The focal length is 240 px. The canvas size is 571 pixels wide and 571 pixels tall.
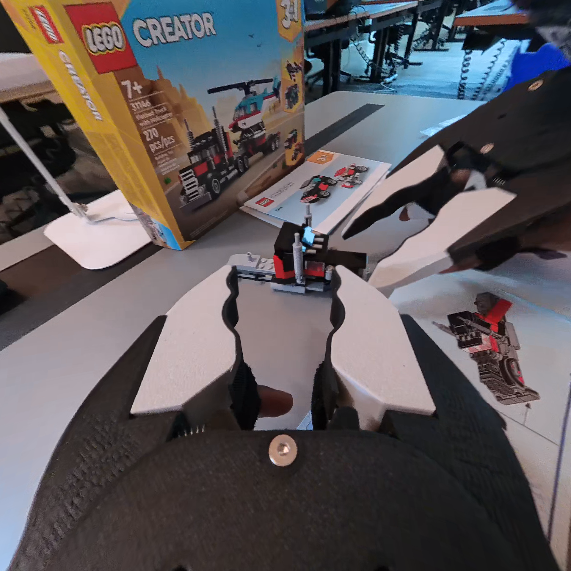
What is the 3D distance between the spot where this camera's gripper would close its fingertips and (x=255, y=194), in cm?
23.0

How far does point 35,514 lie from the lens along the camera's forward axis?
44 millimetres

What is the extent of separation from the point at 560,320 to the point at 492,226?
0.130 meters

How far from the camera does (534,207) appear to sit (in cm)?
11.6

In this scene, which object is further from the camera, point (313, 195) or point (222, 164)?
point (313, 195)

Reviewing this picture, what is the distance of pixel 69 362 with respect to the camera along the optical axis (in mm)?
195

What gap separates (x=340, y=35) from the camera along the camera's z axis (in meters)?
2.112

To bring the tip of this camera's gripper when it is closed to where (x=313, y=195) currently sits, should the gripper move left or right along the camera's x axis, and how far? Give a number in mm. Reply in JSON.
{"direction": "right", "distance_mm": 39}

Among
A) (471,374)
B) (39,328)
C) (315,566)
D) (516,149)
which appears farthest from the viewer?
(39,328)

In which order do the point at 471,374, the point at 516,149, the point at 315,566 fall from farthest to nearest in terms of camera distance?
the point at 471,374, the point at 516,149, the point at 315,566

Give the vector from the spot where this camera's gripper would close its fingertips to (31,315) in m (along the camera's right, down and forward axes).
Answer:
(-0.245, 0.038, 0.088)

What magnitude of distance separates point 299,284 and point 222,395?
0.478 ft

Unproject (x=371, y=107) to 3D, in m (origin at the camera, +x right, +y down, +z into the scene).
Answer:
(0.203, -0.420, 0.566)

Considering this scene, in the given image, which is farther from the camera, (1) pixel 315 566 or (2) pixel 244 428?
(2) pixel 244 428

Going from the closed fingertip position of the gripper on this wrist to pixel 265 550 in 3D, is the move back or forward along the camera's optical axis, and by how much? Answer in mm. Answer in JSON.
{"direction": "back", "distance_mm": 106}

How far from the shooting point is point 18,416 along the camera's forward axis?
0.559 ft

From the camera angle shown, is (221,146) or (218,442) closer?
(218,442)

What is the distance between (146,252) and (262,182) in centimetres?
17.7

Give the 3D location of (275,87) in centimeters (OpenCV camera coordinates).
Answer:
(-1.2, -23.6, 28.5)

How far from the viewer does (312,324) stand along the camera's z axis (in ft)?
0.655

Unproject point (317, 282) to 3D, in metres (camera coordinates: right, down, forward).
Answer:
(0.028, -0.002, 0.211)

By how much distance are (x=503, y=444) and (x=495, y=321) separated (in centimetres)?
17.6

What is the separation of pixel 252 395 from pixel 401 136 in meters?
0.501

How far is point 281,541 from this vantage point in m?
0.038

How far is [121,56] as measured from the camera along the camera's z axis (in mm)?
166

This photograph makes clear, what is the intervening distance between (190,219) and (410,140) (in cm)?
40.8

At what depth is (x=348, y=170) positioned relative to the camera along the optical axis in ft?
1.197
